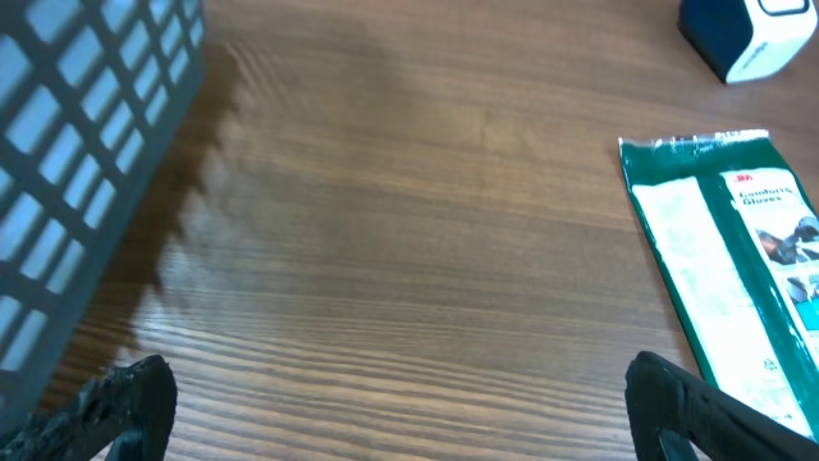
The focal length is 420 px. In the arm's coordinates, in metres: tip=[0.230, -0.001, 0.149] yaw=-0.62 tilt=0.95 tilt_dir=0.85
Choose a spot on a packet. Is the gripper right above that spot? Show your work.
Packet: at (726, 215)
Spot straight below the gripper: (366, 420)
Offset right in the image ≈ 0.271 m
Offset up in the image ≈ 0.150 m
Image right, in the arm's axes = (cos(yaw), sin(yaw)) = (cos(-0.62), sin(-0.62)) = (0.814, -0.581)
Image up, in the arm's axes = (-sin(yaw), cos(yaw)) = (0.581, 0.814)
Move = offset right × image right + offset up × image up = 0.271 × (0.814, -0.581) + 0.150 × (0.581, 0.814) = (0.308, -0.035) m
New position = tip + move = (0.230, -0.001) + (0.308, -0.035) = (0.538, -0.036) m
Distance to move = √(0.308² + (-0.035)²) = 0.310 m
Lined up (within 0.02 m)? 0.310 ≥ 0.02, so no
